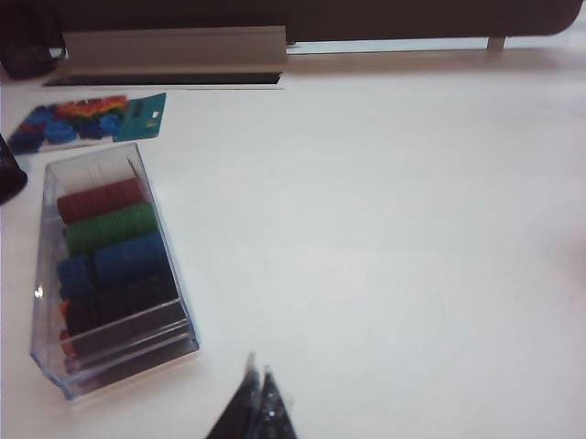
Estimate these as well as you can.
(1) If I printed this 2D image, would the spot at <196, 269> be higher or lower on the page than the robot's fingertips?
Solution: The spot at <196, 269> is higher in the 2D image.
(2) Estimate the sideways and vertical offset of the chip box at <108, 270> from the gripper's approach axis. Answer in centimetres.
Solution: Shift 10.7 centimetres left and 7.5 centimetres down.
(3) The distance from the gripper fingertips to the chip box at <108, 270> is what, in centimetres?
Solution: Something like 18.5 centimetres.
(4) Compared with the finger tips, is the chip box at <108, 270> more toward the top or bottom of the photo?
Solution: The chip box at <108, 270> is nearer the top of the photo than the finger tips.
